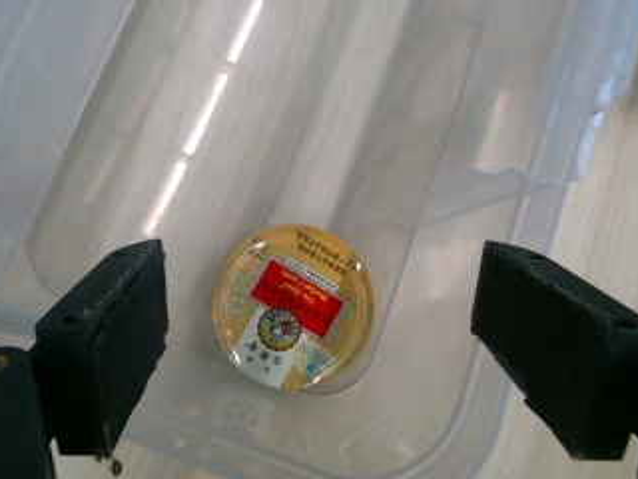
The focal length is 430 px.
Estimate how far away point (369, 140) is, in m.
0.22
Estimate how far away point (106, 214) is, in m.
0.21
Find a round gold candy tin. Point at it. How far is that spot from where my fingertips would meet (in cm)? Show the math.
Where the fingertips would meet: at (320, 268), depth ≈ 11.4 cm
Round gold candy tin: at (294, 294), depth ≈ 18.5 cm
Forward = object depth − fingertip depth = 18.5 − 11.4 = 7.1 cm
Right of the fingertips ≈ -0.5 cm
Down from the fingertips ≈ 1.6 cm
Distance = √(forward² + right² + down²) = √(7.1² + (-0.5)² + 1.6²) = 7.3 cm
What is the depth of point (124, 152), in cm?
21.7
